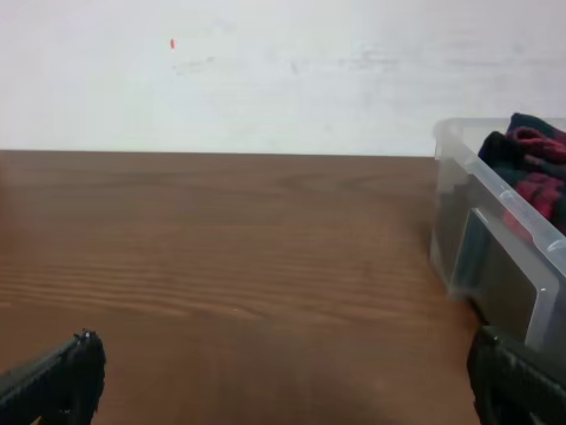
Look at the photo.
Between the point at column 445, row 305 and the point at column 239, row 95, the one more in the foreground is the point at column 445, row 305.
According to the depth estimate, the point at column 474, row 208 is 275 millimeters from the camera.
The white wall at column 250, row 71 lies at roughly 559 millimeters from the camera.
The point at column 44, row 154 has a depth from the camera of 627 millimeters.
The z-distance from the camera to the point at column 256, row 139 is 614 millimeters.
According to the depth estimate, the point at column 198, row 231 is 432 millimeters from the camera.
